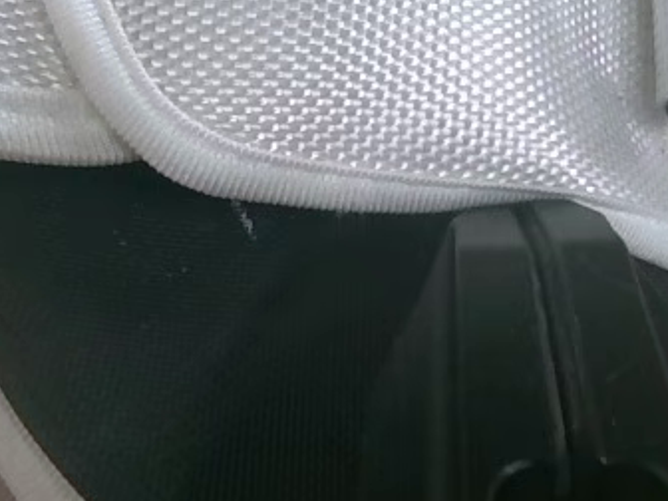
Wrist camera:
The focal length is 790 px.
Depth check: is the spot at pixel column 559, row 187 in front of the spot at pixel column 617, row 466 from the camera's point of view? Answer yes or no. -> No.
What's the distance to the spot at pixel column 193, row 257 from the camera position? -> 9.1 cm.
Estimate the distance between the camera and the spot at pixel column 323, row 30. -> 8.7 cm.
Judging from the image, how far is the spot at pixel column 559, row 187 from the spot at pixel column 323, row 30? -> 3.3 cm.
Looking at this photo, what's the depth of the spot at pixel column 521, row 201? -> 8.7 cm.
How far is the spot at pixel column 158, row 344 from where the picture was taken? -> 8.9 cm.
